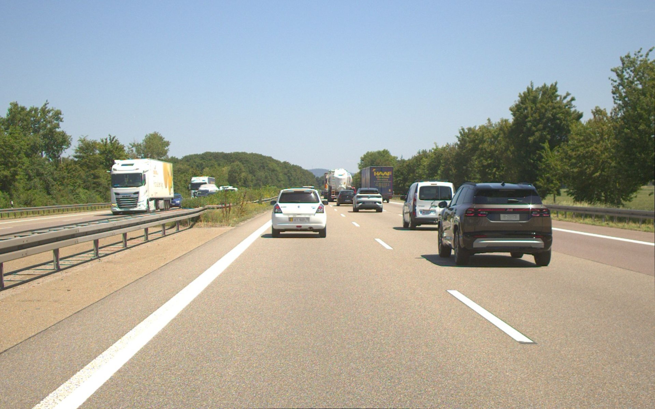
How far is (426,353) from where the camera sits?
10.9 m

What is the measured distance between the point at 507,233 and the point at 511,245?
242 mm

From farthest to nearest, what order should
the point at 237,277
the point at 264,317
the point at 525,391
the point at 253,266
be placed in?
the point at 253,266 → the point at 237,277 → the point at 264,317 → the point at 525,391

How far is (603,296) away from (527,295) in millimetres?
1097

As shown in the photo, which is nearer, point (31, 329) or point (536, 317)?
point (31, 329)

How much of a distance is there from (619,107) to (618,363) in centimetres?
6541

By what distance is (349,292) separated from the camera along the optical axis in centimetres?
1707

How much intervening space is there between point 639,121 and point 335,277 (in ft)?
150

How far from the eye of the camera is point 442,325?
13.2 metres

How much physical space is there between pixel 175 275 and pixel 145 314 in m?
6.08

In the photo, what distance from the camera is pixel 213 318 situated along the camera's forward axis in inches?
540

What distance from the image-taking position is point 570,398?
855 centimetres

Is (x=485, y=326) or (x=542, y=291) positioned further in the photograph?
(x=542, y=291)

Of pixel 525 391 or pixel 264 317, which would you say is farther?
pixel 264 317

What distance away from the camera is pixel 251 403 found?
27.2 ft

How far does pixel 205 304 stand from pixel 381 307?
2.29 meters

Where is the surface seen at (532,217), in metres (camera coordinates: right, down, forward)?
(3.84, 0.32, 21.68)

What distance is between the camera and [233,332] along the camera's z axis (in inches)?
494

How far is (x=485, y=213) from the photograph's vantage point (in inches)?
852

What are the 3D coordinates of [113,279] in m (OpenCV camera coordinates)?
(-3.44, 1.28, 18.94)

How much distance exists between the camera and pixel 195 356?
10.6m

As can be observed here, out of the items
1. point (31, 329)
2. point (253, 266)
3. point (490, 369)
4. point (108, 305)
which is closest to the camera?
point (490, 369)

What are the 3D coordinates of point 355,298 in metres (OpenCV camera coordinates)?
(0.41, 1.35, 16.15)
